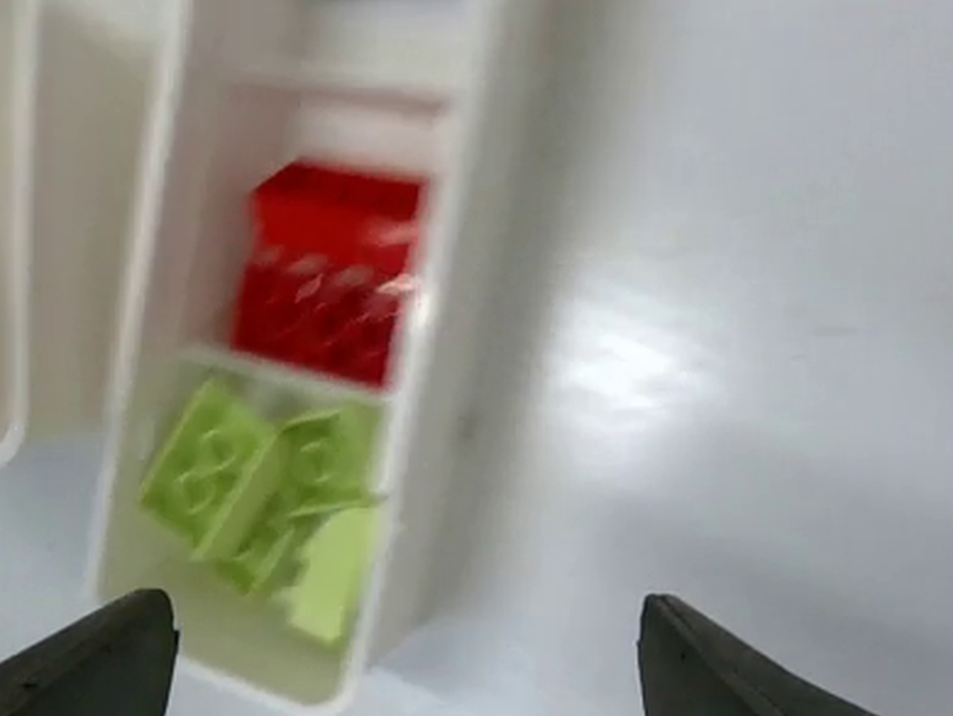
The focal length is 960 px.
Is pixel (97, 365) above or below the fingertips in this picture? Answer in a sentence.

Pixel (97, 365) appears above the fingertips in the picture.

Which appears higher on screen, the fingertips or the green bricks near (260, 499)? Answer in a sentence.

The green bricks near (260, 499) is higher in the camera image.

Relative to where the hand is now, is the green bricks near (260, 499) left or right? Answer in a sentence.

Pretty sure it's left.

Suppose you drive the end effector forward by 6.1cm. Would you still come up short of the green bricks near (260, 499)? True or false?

true

